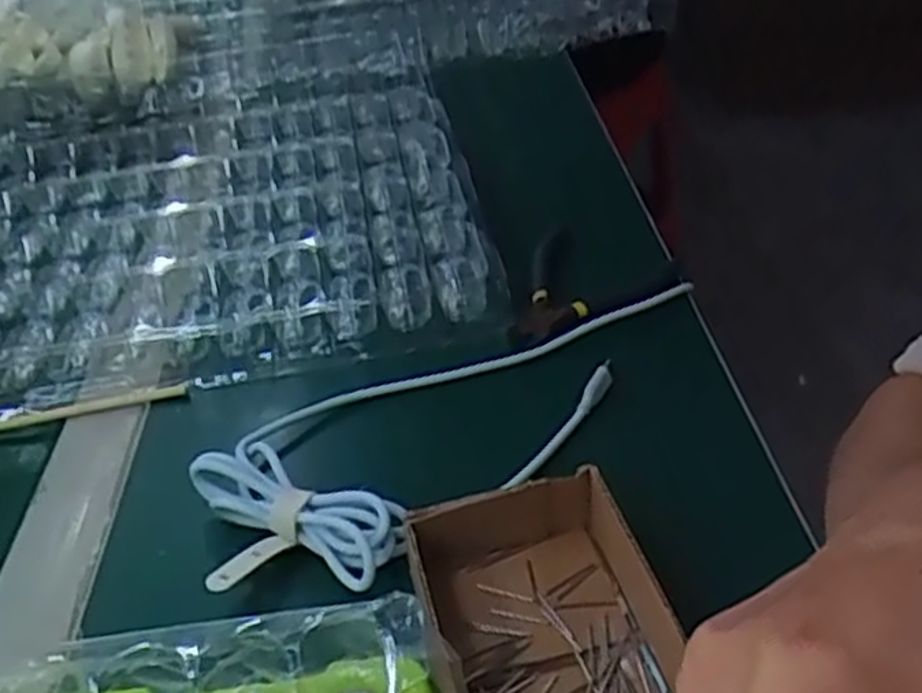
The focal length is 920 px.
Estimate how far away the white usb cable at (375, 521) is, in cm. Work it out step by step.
Opposite edges: (194, 458), (663, 303)
Physical size ~ 23.8 cm
Size in pixels = sqrt((663 - 194)**2 + (458 - 303)**2) = 494 px
Distance from the camera = focal length * physical size / size in pixels = 920 * 23.8 / 494 = 44.3 cm
